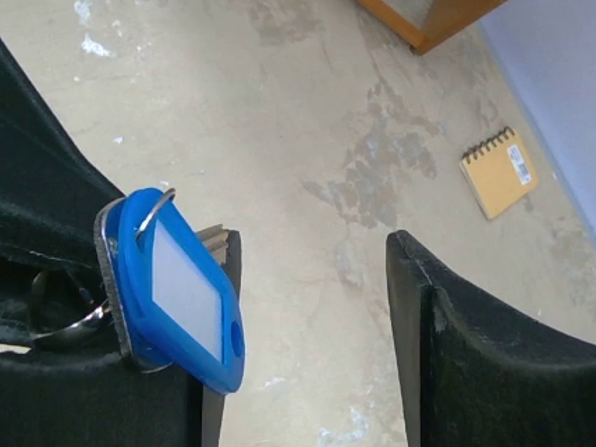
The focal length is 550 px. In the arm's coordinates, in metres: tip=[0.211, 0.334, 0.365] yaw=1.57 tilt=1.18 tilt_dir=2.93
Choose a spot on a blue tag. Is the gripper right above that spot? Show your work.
Blue tag: pixel (178, 293)
Spot straight below the gripper: (128, 290)
Gap right in the picture ~ -0.045 m (measured in the arm's xy plane; from this camera angle, the point appears right of the landing spot)
Gap up in the picture ~ -0.017 m
Picture right, in the arm's axes = (cos(yaw), sin(yaw)) = (cos(1.57), sin(1.57)) = (0.001, 1.000)
Picture up, in the arm's axes = (-sin(yaw), cos(yaw)) = (-1.000, 0.001)
Move = gap right * picture right + gap up * picture up = -0.045 * (0.001, 1.000) + (-0.017) * (-1.000, 0.001) = (0.017, -0.045) m
Goal = tip + move = (0.211, 0.334) + (0.017, -0.045) = (0.228, 0.289) m
Distance to move = sqrt(0.017**2 + (-0.045)**2) = 0.048 m
Lined up (within 0.02 m)? 0.048 >= 0.02, so no
